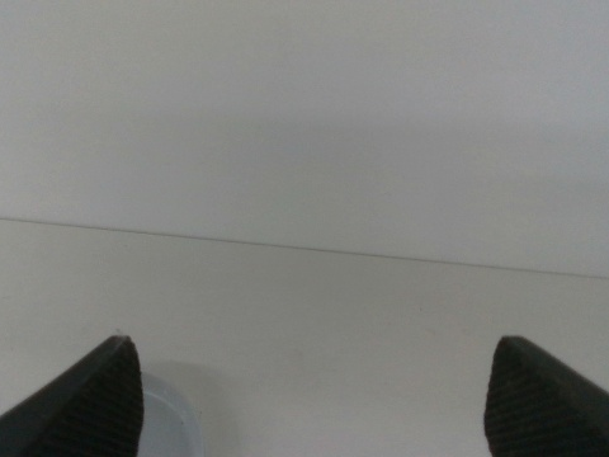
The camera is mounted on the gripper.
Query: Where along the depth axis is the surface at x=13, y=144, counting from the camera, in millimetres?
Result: About 617 millimetres from the camera.
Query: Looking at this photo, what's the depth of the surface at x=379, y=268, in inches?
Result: 25.0 inches or so.
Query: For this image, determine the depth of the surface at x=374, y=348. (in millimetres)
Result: About 559 millimetres.
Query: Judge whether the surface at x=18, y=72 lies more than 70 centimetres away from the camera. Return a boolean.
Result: False
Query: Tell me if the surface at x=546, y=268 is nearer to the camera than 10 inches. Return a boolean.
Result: False
